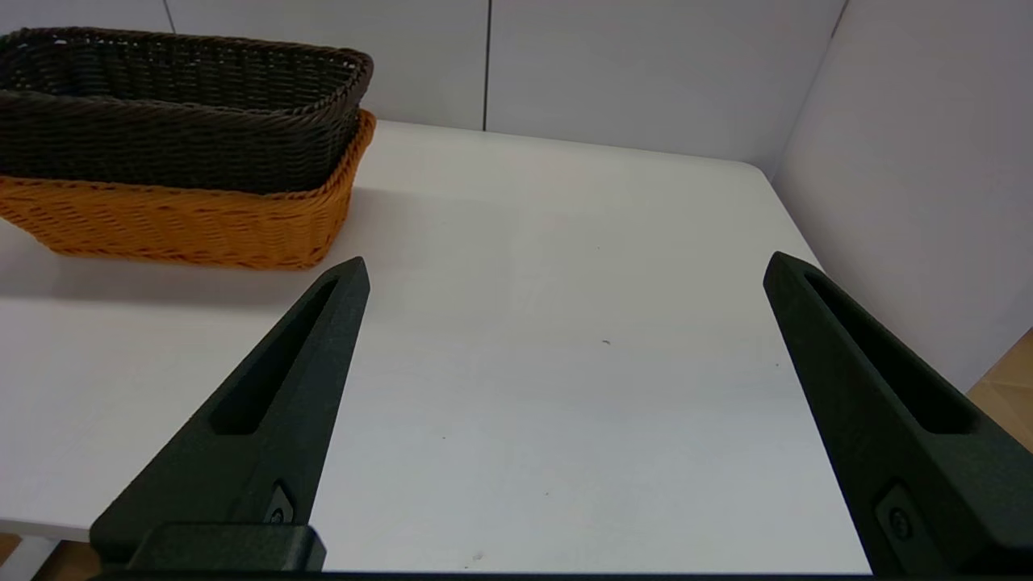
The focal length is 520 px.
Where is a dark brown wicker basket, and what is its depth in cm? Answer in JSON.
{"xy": [84, 83], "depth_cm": 45.3}
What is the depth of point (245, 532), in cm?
6.0
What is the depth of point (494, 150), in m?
0.59
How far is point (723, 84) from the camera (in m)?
0.58
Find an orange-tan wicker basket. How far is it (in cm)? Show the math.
Position in the image: (94, 219)
Edge pixels: (41, 242), (351, 186)
Apparent size = √((351 − 41)² + (242 − 186)²) = 315 px
Actual size ≈ 22.6 cm
Depth = focal length × actual size / apparent size = 520 × 22.6 / 315 = 37.3 cm
